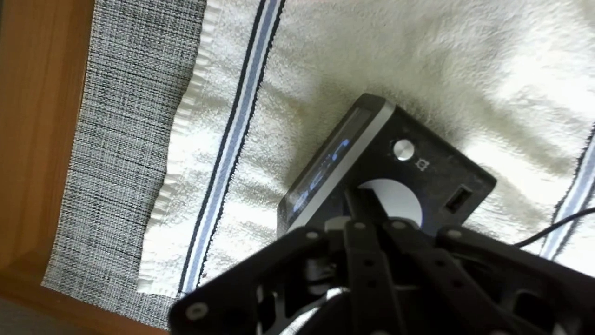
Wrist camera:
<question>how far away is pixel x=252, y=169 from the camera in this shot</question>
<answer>It's about 248 millimetres away.</answer>
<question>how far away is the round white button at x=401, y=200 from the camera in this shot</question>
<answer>It's about 170 millimetres away.</answer>
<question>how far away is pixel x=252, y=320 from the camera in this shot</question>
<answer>It's about 86 millimetres away.</answer>
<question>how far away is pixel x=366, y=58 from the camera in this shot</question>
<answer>It's about 226 millimetres away.</answer>
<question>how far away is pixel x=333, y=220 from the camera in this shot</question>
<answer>It's about 176 millimetres away.</answer>
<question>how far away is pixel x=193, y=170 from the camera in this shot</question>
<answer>It's about 255 millimetres away.</answer>
